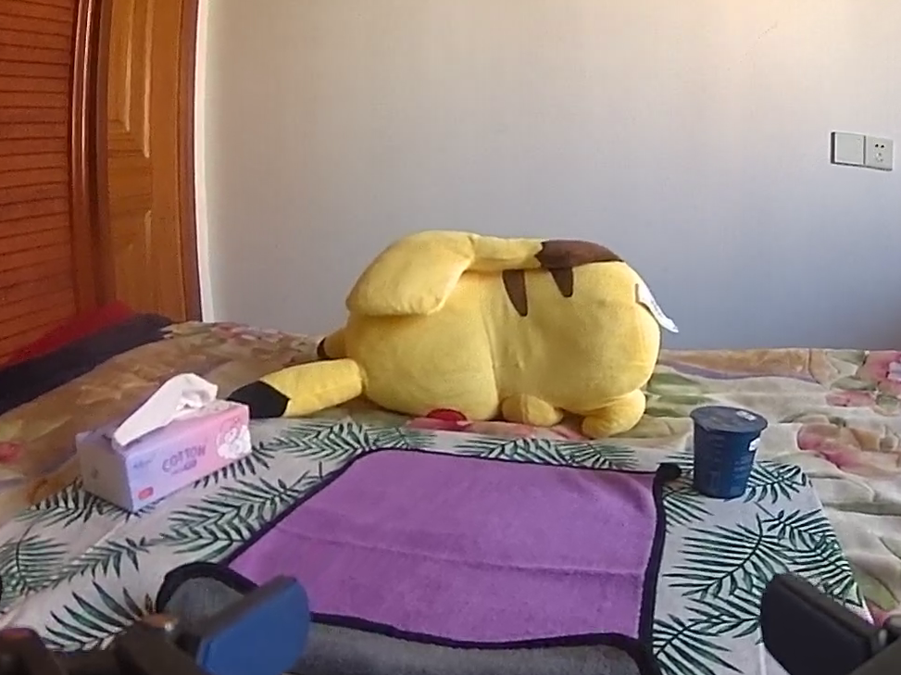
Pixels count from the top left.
To sit at the horizontal centre of the frame, the dark blue cup should move left.
From the dark blue cup @ x=727, y=433, the spot where the yellow plush toy @ x=536, y=332 is lies, in the camera's frame, 16 centimeters left, 11 centimeters up and 22 centimeters forward.
